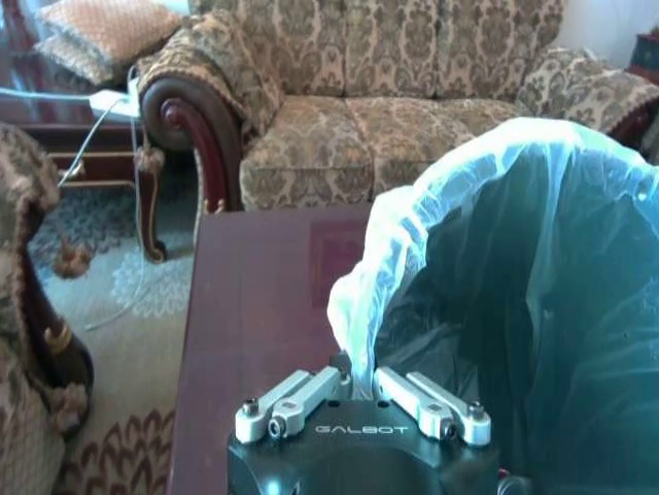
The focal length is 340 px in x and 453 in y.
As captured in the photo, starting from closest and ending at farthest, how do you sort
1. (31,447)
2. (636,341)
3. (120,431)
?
(636,341) → (31,447) → (120,431)

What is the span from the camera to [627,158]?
0.231 meters

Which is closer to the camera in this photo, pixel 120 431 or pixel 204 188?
pixel 120 431

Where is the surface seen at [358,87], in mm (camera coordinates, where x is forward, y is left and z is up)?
(1770, -131, 641)

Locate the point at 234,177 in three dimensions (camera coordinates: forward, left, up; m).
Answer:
(1.309, 0.389, 0.209)

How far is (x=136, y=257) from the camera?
5.027ft

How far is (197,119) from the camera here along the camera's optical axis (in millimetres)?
1188

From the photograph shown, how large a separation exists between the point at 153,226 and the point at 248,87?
2.008ft

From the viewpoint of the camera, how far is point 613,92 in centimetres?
154.7

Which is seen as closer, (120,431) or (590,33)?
(120,431)

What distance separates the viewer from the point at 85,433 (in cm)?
102.2

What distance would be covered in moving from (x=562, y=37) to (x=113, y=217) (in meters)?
2.890

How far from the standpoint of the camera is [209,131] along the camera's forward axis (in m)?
1.214

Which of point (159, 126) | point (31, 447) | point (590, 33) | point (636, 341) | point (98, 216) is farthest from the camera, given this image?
point (590, 33)

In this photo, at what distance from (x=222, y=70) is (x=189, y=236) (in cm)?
63.0

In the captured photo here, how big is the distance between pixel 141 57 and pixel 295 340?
4.239 ft

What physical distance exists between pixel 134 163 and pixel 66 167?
0.236 meters

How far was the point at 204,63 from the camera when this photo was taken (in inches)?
48.68

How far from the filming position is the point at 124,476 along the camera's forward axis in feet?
3.118

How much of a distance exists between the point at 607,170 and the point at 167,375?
1.271 metres

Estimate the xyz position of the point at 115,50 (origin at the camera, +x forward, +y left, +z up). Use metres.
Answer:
(1.332, 0.872, 0.596)

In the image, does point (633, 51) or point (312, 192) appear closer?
point (312, 192)

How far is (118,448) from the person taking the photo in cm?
100.0
